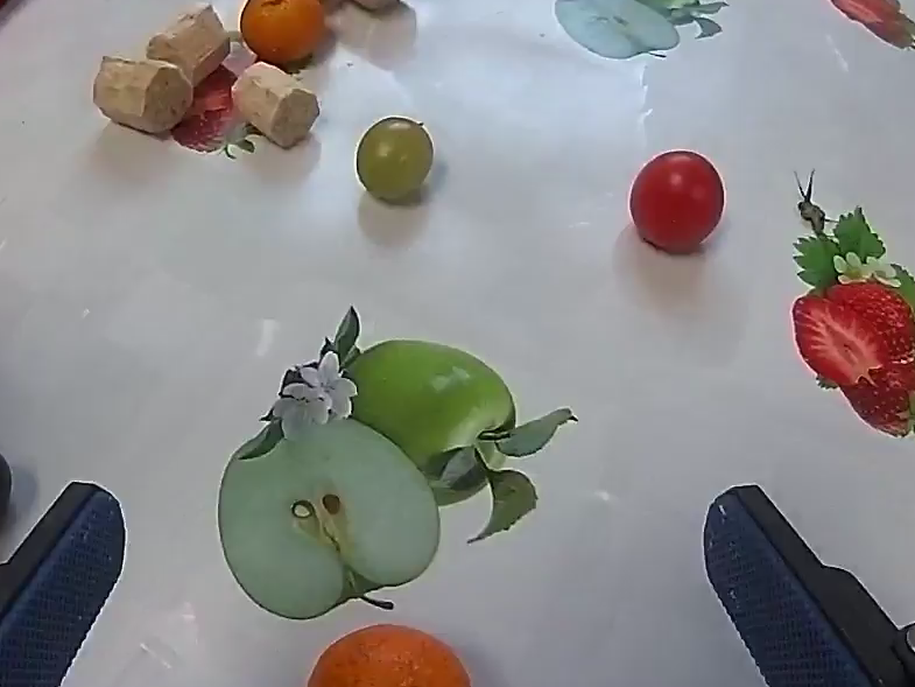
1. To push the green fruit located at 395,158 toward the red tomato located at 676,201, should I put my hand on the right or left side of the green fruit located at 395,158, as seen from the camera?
Left.
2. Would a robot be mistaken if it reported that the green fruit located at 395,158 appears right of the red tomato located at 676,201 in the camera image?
Yes.
